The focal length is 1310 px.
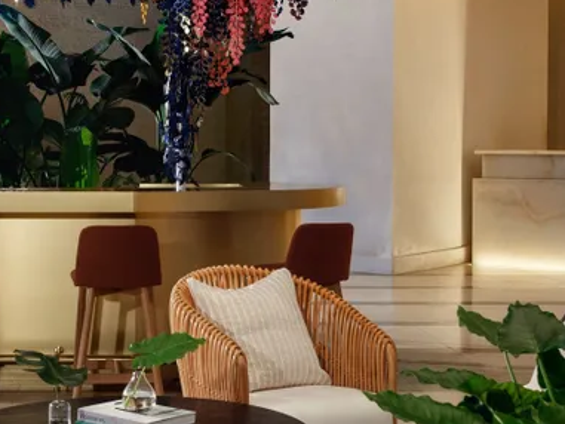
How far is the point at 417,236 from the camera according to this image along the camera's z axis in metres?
12.9

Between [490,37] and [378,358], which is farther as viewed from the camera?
[490,37]

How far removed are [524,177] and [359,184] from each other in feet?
6.11

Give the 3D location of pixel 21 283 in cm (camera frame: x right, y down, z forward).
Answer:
(-140, 39, 694)

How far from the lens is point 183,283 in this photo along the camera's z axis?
15.3 feet

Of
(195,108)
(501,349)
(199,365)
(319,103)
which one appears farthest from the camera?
(319,103)

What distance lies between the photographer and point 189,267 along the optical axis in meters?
7.17

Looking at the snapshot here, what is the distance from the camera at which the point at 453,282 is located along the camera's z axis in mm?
11999

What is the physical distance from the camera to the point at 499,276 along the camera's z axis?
1262 centimetres

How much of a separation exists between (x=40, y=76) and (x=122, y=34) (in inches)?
27.6

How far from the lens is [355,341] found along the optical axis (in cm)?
482

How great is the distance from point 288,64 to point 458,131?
1961 millimetres

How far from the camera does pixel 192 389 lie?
14.9ft

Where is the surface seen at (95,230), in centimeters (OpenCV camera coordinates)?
(-90, 9, 628)

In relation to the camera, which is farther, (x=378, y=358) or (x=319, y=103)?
(x=319, y=103)

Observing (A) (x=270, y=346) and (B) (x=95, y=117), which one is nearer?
(A) (x=270, y=346)

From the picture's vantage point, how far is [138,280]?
635cm

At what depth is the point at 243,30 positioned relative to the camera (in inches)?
224

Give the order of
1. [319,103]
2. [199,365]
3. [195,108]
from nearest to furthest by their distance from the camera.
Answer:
1. [199,365]
2. [195,108]
3. [319,103]

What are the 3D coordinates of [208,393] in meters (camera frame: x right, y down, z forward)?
(-0.25, 0.61, 4.44)

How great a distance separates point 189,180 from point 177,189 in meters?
0.38

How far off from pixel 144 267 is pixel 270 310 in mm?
1783

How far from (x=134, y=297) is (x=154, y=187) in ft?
2.64
